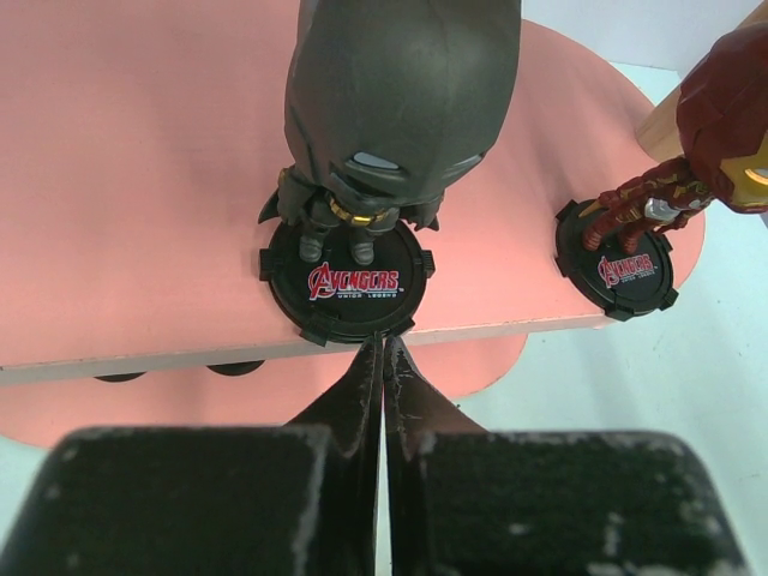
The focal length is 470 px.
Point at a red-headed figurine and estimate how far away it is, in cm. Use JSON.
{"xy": [721, 165], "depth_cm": 13.7}
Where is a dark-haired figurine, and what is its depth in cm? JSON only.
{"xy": [399, 90], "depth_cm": 8.1}
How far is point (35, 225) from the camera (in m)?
0.137
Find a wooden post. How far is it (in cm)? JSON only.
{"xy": [657, 132], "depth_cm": 23.3}
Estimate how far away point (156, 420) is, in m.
0.273
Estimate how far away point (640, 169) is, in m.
0.231
